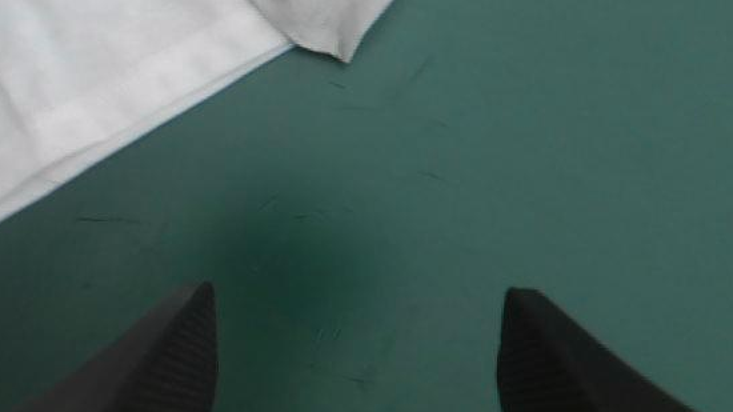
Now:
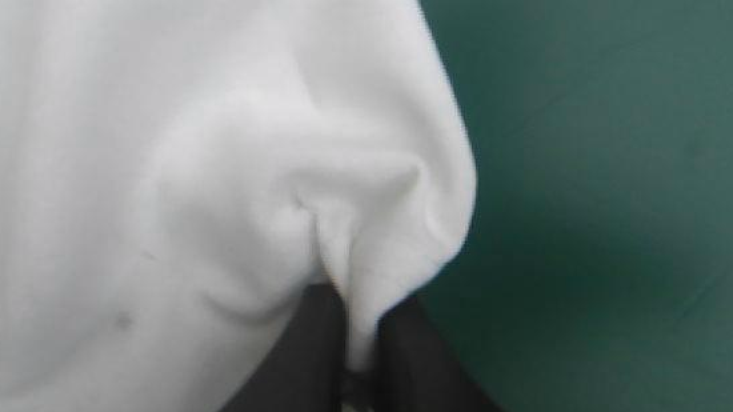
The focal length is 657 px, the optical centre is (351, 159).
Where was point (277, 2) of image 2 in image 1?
out of view
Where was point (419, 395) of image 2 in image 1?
on the gripper
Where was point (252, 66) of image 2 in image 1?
out of view
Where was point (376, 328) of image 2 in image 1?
on the gripper
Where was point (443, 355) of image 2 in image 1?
on the gripper
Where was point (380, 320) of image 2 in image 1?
on the gripper
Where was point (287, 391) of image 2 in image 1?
on the gripper
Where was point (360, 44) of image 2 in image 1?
out of view
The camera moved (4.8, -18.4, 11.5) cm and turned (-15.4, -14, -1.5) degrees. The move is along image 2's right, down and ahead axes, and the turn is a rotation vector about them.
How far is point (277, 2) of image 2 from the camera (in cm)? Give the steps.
In image 1: out of view, so can't triangulate
Estimated depth ≈ 11.8 cm
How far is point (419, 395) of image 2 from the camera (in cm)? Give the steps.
In image 1: it moves with the camera, so can't triangulate
Estimated depth ≈ 8.2 cm
